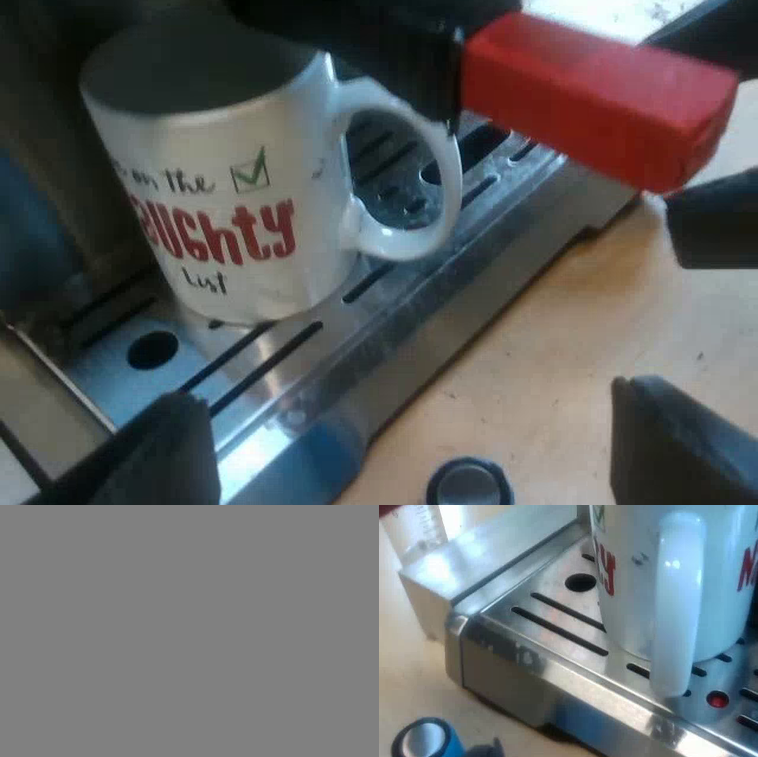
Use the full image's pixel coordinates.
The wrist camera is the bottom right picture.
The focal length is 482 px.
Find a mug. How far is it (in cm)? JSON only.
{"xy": [680, 562], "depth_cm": 16.2}
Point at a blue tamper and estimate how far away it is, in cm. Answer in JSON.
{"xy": [426, 751], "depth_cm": 18.8}
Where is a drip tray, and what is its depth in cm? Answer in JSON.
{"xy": [616, 712], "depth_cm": 22.5}
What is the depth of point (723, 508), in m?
0.18
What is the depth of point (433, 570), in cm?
31.2
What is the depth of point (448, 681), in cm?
30.9
